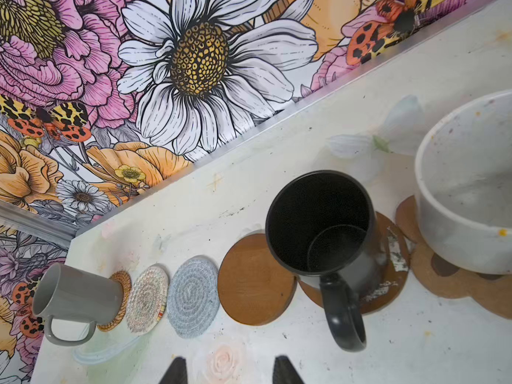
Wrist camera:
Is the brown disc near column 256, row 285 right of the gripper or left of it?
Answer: The answer is right.
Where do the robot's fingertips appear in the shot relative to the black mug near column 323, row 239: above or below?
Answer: In the shot, the robot's fingertips are below the black mug near column 323, row 239.
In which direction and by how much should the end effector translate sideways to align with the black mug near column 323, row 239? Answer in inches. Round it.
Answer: Roughly 4in right for the black mug near column 323, row 239.
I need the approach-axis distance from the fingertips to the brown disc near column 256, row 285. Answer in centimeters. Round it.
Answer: 18cm more.
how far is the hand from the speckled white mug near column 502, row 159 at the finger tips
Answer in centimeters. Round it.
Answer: The speckled white mug near column 502, row 159 is 24cm away.
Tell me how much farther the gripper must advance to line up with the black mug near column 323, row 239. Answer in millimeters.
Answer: The black mug near column 323, row 239: 173mm.
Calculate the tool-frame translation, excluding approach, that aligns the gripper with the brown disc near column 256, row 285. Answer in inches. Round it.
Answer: Move 1in right and 4in down.
